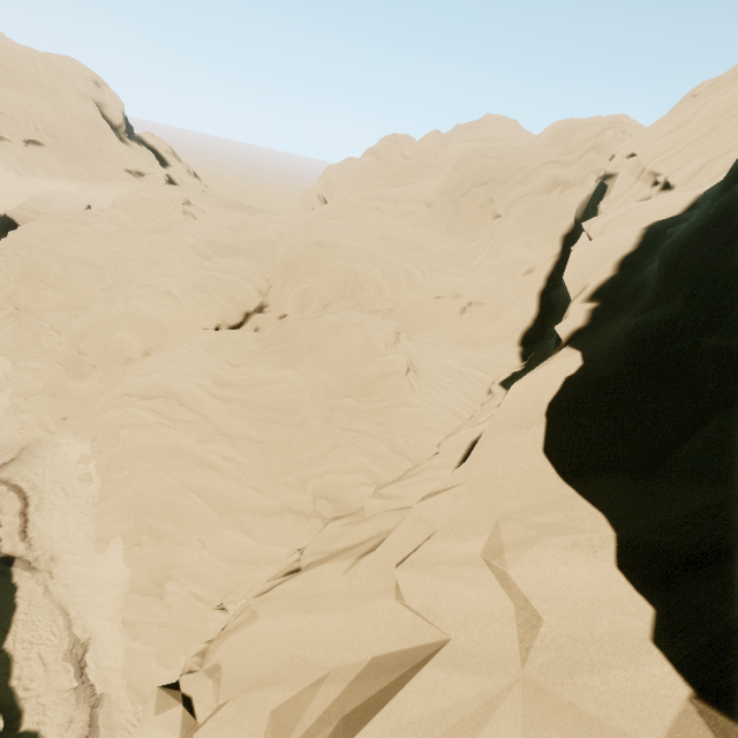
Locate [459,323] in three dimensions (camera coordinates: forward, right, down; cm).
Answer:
(2705, 663, -334)

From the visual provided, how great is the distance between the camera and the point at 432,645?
3.84 metres

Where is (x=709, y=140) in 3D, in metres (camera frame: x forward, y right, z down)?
(12.12, 11.19, -7.52)

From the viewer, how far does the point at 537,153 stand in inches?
1054

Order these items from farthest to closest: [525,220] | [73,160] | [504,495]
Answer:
1. [73,160]
2. [525,220]
3. [504,495]

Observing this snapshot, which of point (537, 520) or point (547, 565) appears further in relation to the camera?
point (537, 520)

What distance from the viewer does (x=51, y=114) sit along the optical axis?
226ft

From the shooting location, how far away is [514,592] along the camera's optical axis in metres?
3.62

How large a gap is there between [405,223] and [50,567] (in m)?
31.9

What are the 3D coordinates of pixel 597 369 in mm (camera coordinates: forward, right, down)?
(4633, 2874, 7)

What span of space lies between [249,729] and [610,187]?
1997cm

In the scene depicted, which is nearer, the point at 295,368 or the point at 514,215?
the point at 295,368

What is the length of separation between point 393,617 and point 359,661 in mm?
616

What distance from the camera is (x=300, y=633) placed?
5117 millimetres

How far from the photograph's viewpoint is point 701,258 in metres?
3.63

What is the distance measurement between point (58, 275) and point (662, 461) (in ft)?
142

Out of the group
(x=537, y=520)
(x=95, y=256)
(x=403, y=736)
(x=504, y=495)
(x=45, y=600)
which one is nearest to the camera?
(x=403, y=736)

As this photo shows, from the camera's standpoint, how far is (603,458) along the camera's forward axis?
13.8 feet

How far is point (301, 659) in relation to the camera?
483 cm

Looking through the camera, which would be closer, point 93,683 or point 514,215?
point 93,683

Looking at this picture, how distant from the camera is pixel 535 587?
346cm

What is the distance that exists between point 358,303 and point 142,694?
24.4 m

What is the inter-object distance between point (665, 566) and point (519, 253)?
24.9 meters
